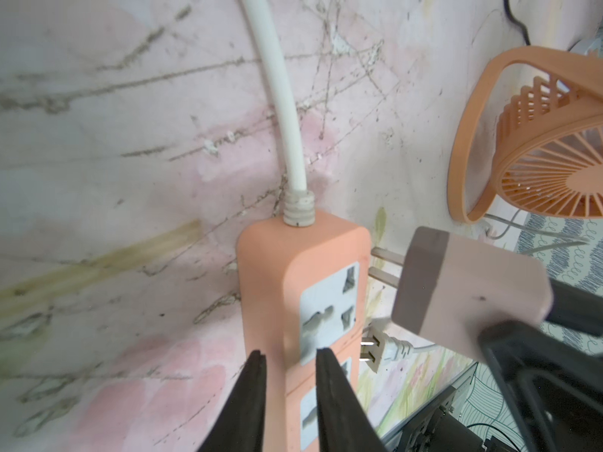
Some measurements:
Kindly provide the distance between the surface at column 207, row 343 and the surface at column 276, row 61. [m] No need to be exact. ~0.11 m
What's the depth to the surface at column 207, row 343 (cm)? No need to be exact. ~11 cm
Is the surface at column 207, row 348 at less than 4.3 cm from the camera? No
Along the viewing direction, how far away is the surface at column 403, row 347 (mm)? ~204 mm
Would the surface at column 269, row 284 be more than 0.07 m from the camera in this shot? Yes
